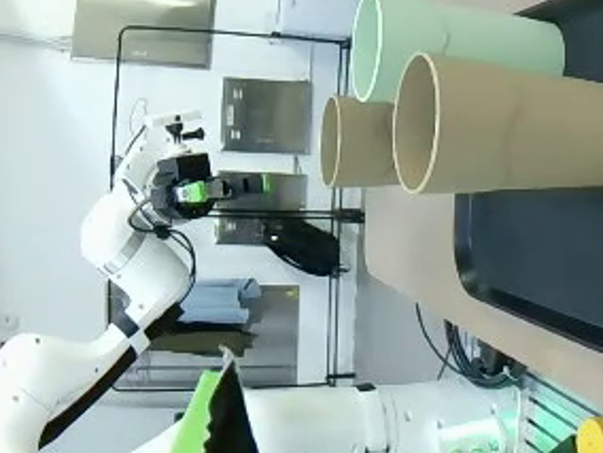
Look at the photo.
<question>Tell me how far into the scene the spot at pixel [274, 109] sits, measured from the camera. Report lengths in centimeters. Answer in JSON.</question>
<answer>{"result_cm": 432.2}</answer>
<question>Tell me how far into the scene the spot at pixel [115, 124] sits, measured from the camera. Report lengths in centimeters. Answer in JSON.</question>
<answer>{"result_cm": 421.0}</answer>
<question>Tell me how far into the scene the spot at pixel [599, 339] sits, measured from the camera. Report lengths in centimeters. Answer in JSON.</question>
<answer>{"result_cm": 50.3}</answer>
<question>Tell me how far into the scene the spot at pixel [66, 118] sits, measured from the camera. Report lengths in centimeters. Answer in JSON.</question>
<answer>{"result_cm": 417.2}</answer>
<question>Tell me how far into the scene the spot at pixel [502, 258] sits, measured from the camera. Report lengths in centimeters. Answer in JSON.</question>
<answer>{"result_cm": 69.4}</answer>
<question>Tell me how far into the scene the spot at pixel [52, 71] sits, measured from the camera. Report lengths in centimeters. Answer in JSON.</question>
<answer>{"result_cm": 412.9}</answer>
